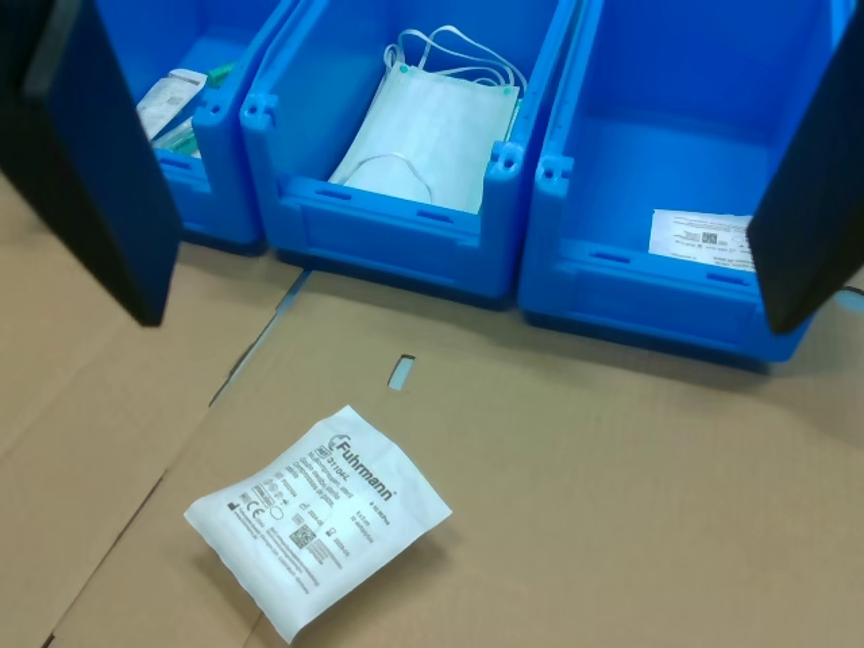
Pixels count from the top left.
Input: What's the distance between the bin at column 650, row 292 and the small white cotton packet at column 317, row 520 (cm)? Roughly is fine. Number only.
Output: 21
